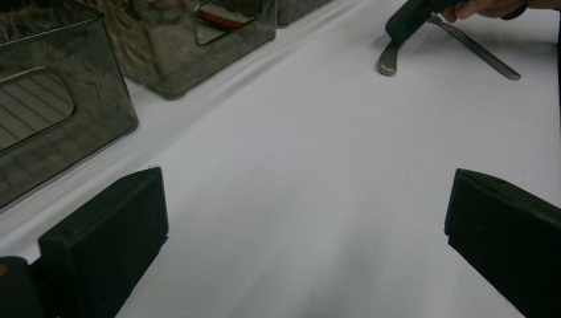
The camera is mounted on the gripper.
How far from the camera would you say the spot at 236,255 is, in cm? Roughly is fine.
I'd say 14cm.
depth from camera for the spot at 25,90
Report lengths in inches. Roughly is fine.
The spot at 25,90 sits about 9in away.
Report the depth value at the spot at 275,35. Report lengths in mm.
Looks like 307mm.
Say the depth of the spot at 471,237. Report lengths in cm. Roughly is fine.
I'd estimate 8cm.
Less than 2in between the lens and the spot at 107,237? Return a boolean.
False
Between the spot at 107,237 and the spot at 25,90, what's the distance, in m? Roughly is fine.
They're about 0.24m apart.
